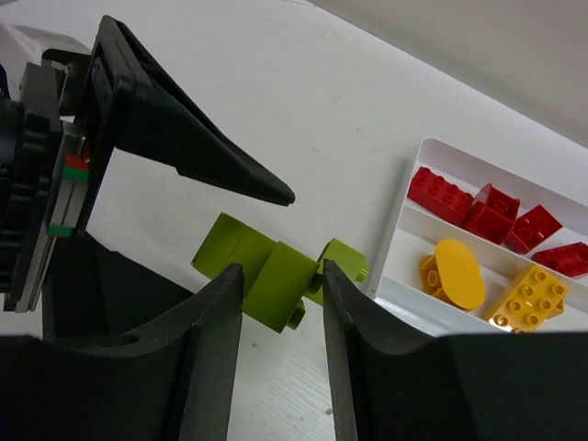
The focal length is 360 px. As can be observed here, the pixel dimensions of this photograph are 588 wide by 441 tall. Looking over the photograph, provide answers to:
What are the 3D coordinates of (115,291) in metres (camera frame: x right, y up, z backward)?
(-0.087, -0.033, -0.174)

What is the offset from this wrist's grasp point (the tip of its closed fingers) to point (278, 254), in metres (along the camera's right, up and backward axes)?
(-0.002, 0.006, -0.011)

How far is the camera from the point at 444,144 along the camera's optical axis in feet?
1.244

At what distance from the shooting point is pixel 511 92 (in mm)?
520

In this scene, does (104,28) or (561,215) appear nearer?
(104,28)

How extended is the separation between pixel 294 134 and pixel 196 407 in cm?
34.7

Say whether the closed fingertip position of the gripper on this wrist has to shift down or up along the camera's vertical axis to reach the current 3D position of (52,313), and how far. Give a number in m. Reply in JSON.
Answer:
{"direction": "down", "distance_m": 0.020}

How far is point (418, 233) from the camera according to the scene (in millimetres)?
349

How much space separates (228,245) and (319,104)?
0.305 metres

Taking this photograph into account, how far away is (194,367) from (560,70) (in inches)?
23.19

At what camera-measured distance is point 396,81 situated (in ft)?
1.611

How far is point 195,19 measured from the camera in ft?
1.562

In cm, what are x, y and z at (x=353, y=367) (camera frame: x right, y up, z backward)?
(1.1, -2.7, -6.8)

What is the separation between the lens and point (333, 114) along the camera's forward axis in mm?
427

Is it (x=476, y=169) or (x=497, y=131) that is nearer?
(x=476, y=169)

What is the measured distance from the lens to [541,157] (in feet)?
1.531

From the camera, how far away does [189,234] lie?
1.005ft

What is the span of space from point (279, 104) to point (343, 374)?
378mm

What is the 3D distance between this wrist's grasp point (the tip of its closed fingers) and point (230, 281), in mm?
34

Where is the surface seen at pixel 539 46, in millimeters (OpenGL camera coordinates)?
(316, 229, -465)

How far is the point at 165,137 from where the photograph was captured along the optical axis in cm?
12.1

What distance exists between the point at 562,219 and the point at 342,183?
0.809ft

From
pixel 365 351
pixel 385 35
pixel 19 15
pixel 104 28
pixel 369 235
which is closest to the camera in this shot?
pixel 365 351

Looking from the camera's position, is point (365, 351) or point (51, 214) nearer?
point (365, 351)

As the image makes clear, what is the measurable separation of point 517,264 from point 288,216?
0.214 m

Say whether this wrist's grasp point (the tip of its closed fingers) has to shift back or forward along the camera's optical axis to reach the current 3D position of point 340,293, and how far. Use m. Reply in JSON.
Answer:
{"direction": "back", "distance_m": 0.044}

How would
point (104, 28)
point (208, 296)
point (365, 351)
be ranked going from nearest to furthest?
point (365, 351)
point (208, 296)
point (104, 28)
